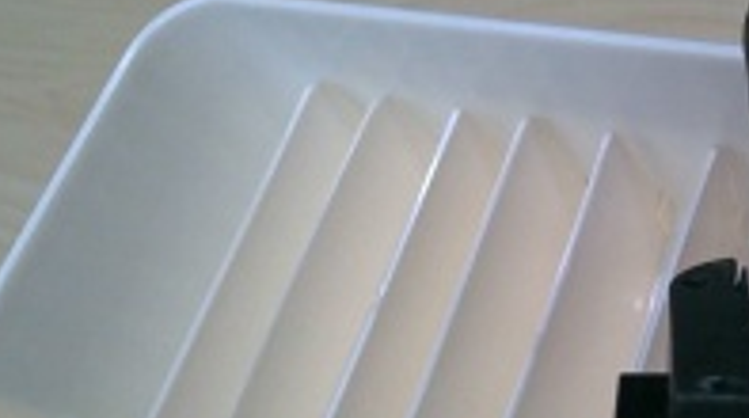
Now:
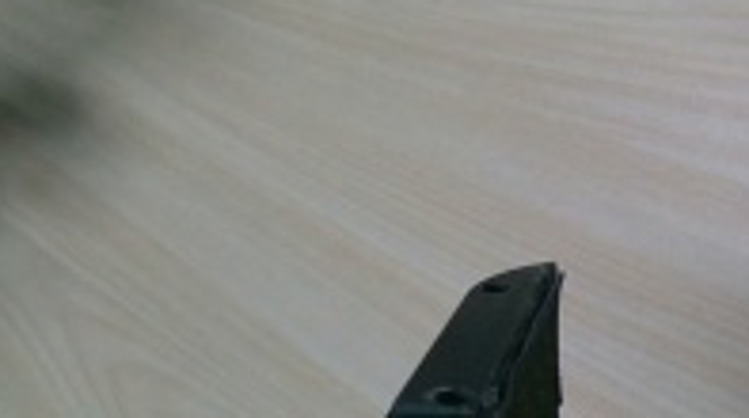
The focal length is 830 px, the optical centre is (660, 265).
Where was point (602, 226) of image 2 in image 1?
out of view
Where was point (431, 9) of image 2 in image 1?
out of view
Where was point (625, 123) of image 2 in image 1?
out of view
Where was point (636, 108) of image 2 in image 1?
out of view
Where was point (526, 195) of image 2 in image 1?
out of view
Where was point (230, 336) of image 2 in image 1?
out of view
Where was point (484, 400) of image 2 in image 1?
on the gripper
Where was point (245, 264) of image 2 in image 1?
out of view
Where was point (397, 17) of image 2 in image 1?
out of view
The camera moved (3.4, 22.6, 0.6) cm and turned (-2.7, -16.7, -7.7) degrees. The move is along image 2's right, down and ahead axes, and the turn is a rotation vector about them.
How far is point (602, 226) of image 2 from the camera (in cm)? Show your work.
Match in image 1: out of view, so can't triangulate
Depth ~ 18.5 cm
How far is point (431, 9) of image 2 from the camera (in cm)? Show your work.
Match in image 1: out of view, so can't triangulate
Depth ~ 24.5 cm
